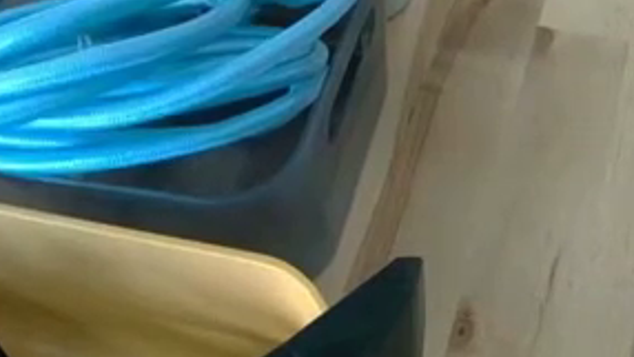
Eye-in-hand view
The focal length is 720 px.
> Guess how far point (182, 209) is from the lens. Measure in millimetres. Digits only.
223
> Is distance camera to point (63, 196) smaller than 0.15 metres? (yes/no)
No
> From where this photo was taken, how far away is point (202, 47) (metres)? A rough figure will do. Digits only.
0.22
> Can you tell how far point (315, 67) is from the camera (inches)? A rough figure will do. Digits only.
9
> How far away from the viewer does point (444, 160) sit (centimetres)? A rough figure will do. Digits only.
30
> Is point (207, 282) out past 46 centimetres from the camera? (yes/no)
No
